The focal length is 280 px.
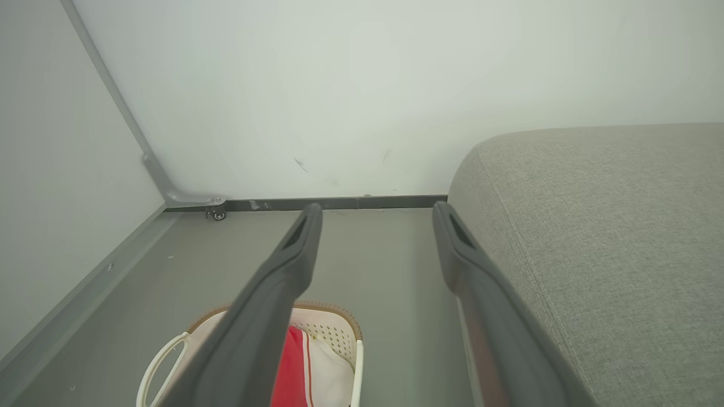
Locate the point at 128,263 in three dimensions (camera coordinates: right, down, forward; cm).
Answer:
(-72.1, 12.0, 80.2)

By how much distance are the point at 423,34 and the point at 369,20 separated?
4.99 inches

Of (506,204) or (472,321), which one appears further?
(506,204)

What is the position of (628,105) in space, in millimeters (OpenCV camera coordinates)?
(643, -293, 654)

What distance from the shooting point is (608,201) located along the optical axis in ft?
0.939

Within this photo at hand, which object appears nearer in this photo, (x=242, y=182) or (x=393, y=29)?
(x=393, y=29)

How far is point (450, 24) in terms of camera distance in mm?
593

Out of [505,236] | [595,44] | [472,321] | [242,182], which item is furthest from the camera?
[242,182]

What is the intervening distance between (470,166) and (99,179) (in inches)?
37.34

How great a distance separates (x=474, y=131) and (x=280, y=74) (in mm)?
534

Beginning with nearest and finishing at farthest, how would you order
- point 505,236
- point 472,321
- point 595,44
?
point 472,321
point 505,236
point 595,44

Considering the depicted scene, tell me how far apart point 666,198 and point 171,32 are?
99.4 centimetres

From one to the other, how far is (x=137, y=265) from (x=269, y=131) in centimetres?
58.2

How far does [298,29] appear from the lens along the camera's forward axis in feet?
2.072

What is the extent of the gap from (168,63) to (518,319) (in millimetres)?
965

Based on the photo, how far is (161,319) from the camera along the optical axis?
2.208ft

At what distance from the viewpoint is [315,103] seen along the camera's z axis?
741 mm

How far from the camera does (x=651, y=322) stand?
0.646ft

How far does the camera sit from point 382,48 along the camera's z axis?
2.102 ft

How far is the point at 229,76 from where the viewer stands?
0.715m

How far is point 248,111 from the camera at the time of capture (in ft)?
2.535

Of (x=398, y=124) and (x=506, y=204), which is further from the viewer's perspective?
(x=398, y=124)

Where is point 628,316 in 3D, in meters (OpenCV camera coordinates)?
(0.202, 0.072, 0.205)
